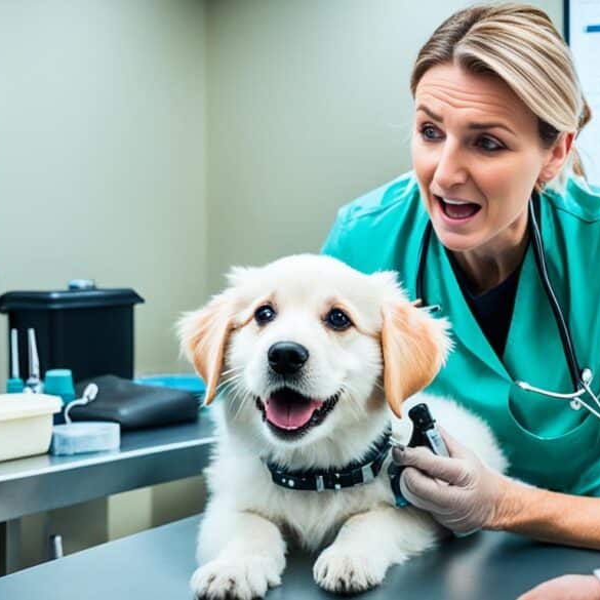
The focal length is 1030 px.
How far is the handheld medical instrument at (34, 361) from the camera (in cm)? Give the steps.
Edge pixels: (28, 328), (38, 393)
Real size ≈ 14.1 cm
Size in the image = sqrt((38 - 28)^2 + (393 - 328)^2) = 66 px
Distance from the camera = focal length * real size / size in the image = 1030 * 14.1 / 66 = 220.0 cm
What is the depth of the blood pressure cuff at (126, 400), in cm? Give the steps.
Edge pixels: (76, 390), (199, 415)
Real size ≈ 26.6 cm
Size in the image = sqrt((199 - 76)^2 + (415 - 390)^2) = 126 px
Distance from the camera = focal length * real size / size in the image = 1030 * 26.6 / 126 = 217.4 cm
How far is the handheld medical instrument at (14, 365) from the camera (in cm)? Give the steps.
Edge pixels: (16, 328), (16, 392)
Real size ≈ 13.5 cm
Size in the image = 392 - 328 = 64 px
Distance from the camera = focal length * real size / size in the image = 1030 * 13.5 / 64 = 217.3 cm
